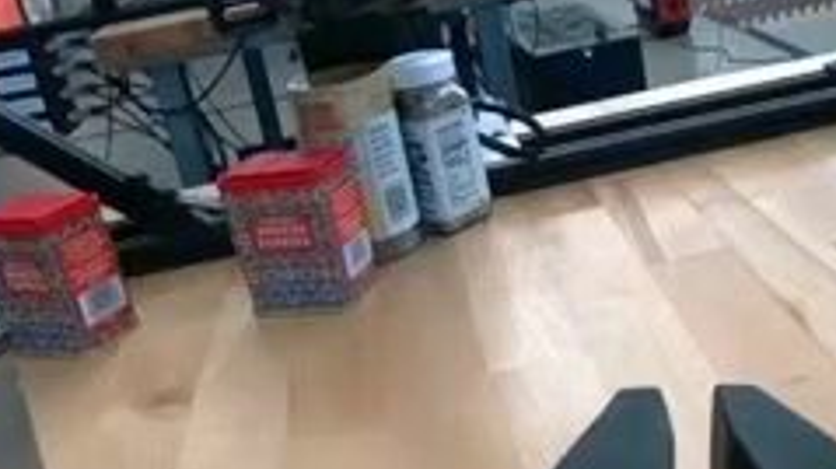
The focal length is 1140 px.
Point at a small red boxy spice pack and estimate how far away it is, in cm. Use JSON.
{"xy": [292, 190], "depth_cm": 60.0}
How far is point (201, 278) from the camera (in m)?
0.713
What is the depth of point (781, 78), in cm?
84.2
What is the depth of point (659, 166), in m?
0.767
